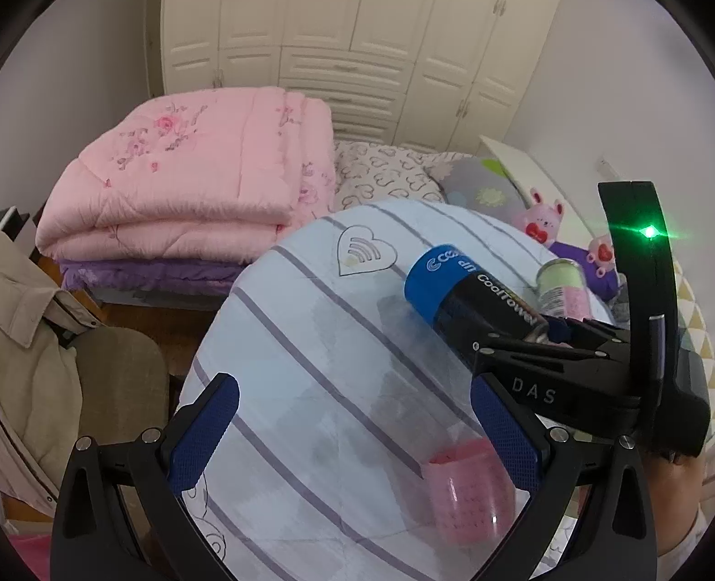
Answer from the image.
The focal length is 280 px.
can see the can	yes
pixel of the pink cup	(468, 496)
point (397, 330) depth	23 centimeters
